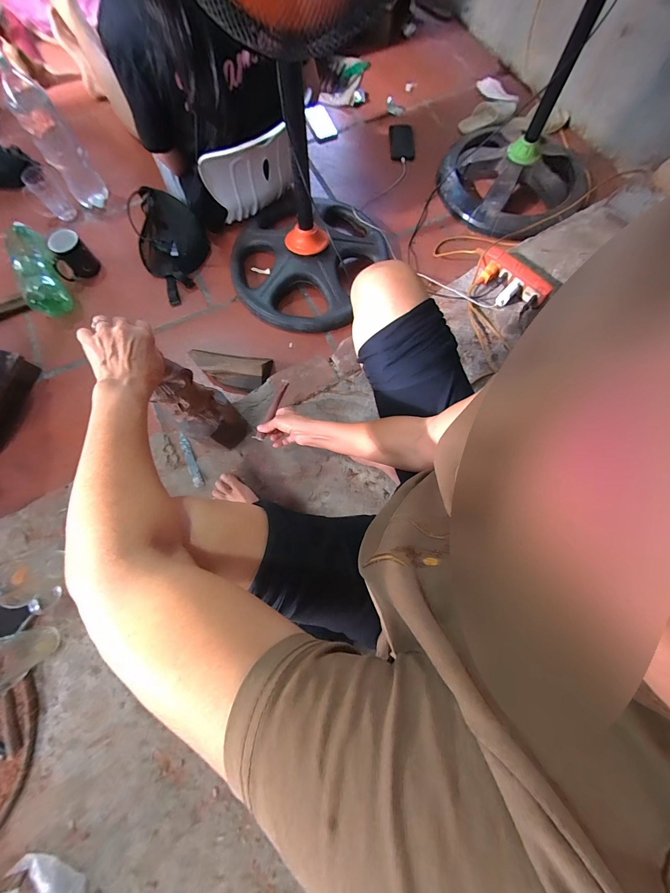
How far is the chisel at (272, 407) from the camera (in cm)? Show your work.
Edge pixels: (287, 381), (257, 439)
True size ~ 13.6 cm
Size in the image = sqrt((287 - 257)**2 + (439 - 381)**2) = 65 px
Focal length ~ 310 px
Distance = focal length * true size / size in the image = 310 * 13.6 / 65 = 64.9 cm
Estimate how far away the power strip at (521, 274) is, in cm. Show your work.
Edge pixels: (481, 256), (548, 296)
True size ~ 20.2 cm
Size in the image = sqrt((548 - 481)**2 + (296 - 256)**2) = 78 px
Distance = focal length * true size / size in the image = 310 * 20.2 / 78 = 80.3 cm
